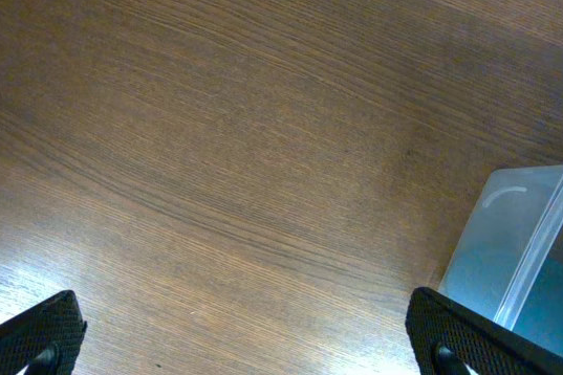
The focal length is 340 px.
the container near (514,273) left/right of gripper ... Right.
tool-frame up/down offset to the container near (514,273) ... Down by 3 inches.
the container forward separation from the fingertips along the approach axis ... 4 inches.
